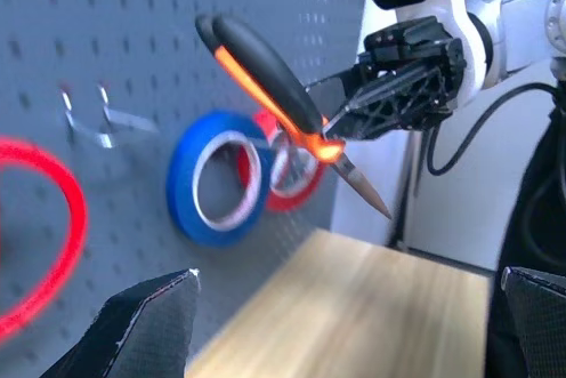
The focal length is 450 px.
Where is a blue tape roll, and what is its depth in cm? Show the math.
Position in the image: (218, 128)
Opposite edges: (198, 242), (240, 116)
Size in the image = √((240 - 198)² + (242 - 116)²) = 133 px
Physical size ≈ 11.6 cm
Depth = focal length · physical size / size in the image = 450 · 11.6 / 133 = 39.2 cm
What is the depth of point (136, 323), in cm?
7.3
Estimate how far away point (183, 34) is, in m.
0.341
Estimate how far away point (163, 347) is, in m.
0.084
